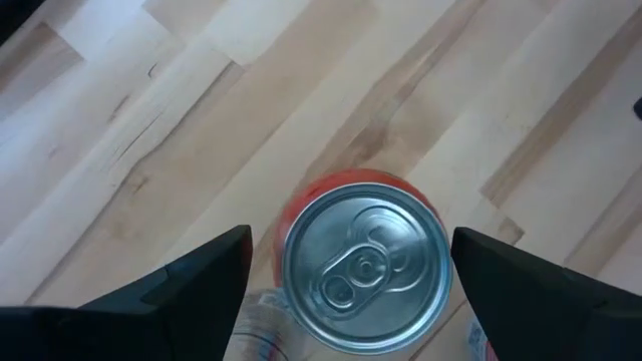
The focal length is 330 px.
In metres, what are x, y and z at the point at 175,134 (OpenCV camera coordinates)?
(-0.102, -0.034, 0.223)

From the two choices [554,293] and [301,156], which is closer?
[554,293]

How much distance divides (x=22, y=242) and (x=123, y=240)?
70 millimetres

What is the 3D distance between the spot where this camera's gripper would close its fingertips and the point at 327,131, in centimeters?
12.5

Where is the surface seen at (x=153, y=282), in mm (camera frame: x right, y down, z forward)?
(-35, 20, 66)

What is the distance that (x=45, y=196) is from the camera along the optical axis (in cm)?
22.1

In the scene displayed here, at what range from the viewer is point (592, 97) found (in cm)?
22.2

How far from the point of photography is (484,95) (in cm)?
22.0

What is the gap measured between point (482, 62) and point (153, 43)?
0.228 metres

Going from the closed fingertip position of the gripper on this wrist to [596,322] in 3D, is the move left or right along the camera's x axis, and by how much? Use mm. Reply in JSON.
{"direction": "right", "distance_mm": 39}

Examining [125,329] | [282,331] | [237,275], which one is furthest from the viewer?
[282,331]

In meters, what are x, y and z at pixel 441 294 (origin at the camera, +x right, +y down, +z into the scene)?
(0.037, 0.035, 0.102)

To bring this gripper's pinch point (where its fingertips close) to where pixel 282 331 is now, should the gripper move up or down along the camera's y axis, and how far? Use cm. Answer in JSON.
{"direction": "down", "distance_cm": 7.9}

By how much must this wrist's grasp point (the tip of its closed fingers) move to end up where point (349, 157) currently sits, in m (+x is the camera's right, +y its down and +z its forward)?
(0.007, -0.036, 0.108)

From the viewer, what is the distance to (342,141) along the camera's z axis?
0.219m

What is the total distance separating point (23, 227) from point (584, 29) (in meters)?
0.412

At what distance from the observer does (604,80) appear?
0.732ft

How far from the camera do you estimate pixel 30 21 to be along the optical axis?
225 millimetres

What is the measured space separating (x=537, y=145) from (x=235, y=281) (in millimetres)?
221

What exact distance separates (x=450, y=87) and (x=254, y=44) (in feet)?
0.455

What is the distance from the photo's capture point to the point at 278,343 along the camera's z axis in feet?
0.704

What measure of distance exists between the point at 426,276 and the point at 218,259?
2.53 inches

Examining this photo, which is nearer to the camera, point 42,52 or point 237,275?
point 237,275

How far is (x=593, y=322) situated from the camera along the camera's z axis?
0.190 feet

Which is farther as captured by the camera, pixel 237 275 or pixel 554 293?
pixel 237 275

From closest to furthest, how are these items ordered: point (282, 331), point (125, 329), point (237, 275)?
1. point (125, 329)
2. point (237, 275)
3. point (282, 331)

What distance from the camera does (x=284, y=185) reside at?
221 millimetres
